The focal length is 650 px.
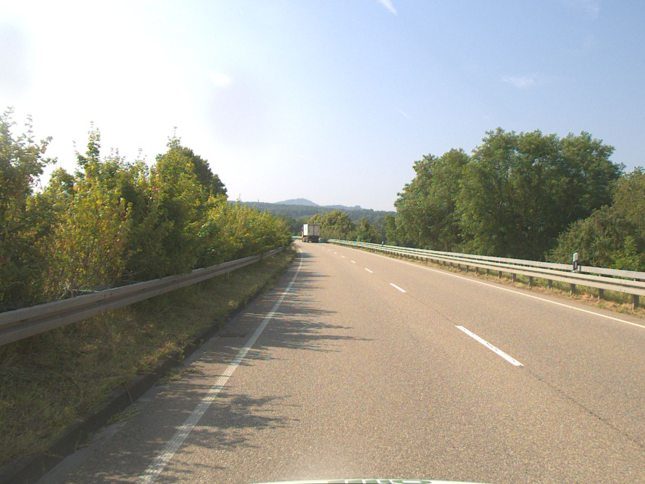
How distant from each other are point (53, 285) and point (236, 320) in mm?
5530

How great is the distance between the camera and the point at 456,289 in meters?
21.3

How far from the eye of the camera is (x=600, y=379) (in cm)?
746

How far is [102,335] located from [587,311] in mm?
11042

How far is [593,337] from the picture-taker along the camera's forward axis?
10762mm

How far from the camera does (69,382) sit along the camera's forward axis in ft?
19.7

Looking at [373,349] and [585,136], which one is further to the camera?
[585,136]

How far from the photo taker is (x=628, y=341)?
10334 mm

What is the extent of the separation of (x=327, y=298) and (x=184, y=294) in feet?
18.0

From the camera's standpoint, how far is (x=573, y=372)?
25.6ft

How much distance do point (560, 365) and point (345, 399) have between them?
3348 millimetres

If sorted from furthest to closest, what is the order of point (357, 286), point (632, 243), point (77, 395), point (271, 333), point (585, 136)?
point (585, 136) > point (632, 243) > point (357, 286) > point (271, 333) > point (77, 395)

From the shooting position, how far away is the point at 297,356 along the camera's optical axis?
8.87m

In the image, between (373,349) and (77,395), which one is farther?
(373,349)

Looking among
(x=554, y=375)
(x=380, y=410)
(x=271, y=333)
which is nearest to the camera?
(x=380, y=410)

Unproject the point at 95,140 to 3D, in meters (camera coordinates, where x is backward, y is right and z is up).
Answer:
(-10.54, -3.63, 1.54)

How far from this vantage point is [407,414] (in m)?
5.89

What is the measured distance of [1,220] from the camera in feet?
20.1

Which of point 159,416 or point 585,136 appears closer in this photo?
point 159,416

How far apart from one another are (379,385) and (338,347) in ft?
8.32

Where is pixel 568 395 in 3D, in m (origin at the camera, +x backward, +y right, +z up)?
(-6.59, 2.52, -1.49)

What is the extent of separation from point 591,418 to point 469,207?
2630 inches

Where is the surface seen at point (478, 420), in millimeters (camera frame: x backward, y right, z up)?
(-5656, 1367, -1487)
